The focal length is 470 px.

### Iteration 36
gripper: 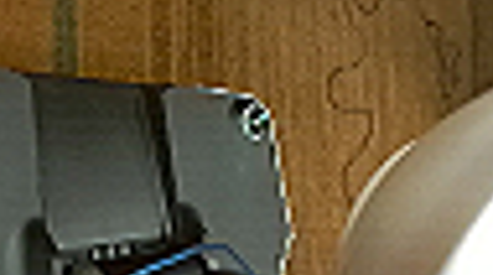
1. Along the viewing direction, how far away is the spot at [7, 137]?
50.9 centimetres
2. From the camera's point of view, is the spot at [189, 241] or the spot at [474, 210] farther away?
the spot at [189, 241]

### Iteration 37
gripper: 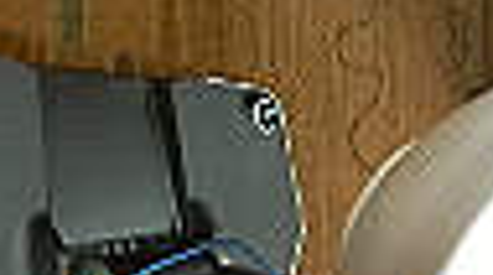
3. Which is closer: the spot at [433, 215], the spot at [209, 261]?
the spot at [433, 215]

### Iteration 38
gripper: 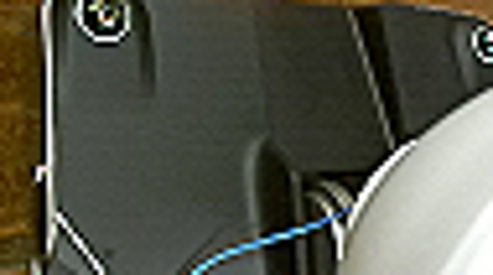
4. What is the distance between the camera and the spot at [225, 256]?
45.0 centimetres
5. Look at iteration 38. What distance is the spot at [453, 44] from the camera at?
67.0 centimetres

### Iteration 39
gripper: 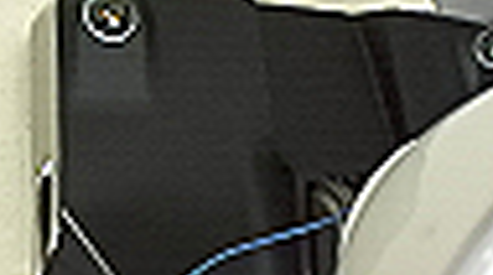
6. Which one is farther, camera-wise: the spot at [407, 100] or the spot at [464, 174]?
the spot at [407, 100]
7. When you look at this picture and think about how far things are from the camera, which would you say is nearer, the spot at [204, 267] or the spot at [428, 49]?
the spot at [204, 267]
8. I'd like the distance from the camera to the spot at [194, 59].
50.7 centimetres
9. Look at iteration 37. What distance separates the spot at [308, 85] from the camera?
122.4 centimetres
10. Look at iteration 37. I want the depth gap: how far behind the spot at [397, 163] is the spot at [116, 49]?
78.0 centimetres
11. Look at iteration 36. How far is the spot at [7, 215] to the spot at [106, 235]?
12.2 centimetres
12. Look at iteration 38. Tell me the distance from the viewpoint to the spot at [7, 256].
65.1 centimetres
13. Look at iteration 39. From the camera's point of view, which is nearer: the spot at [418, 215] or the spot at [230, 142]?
the spot at [418, 215]
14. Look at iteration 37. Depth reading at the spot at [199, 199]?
67.0 centimetres
